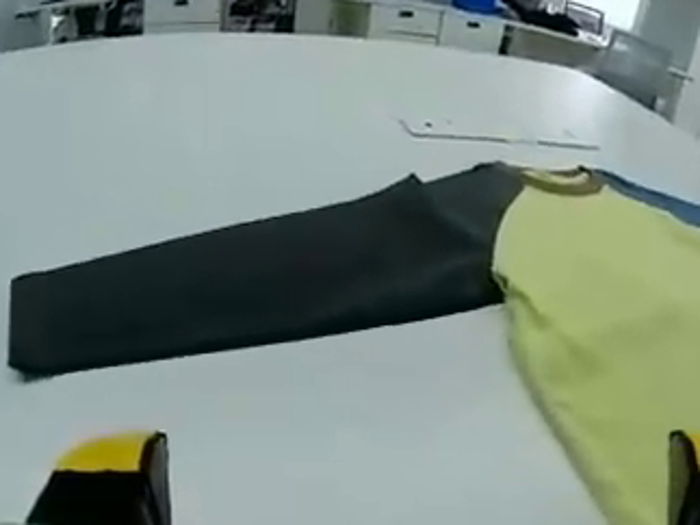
The depth of the spot at (503,430) is 21 centimeters.
Measured from the camera, the closer of the spot at (189,44) and the spot at (343,233) is the spot at (343,233).
The distance between the lens and the spot at (581,133) is 62 centimeters.
The spot at (282,48) sits 81 centimeters from the camera.
Seen from the camera, the spot at (692,14) lies at a depth of 282 centimeters.
The camera sees the spot at (651,443) at a depth of 19 centimeters.
distance from the spot at (651,443) to the spot at (282,48) is roughly 86 centimeters
